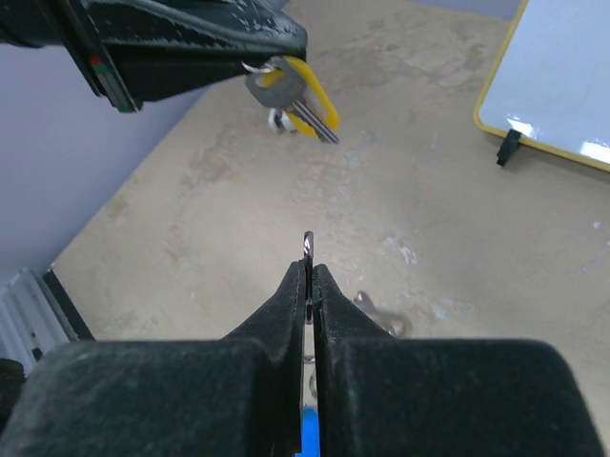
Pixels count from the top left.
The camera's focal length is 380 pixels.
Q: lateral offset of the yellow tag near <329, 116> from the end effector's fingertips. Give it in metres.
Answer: right 0.010 m
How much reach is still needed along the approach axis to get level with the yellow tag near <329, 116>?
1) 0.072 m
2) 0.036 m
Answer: 1) 0.072 m
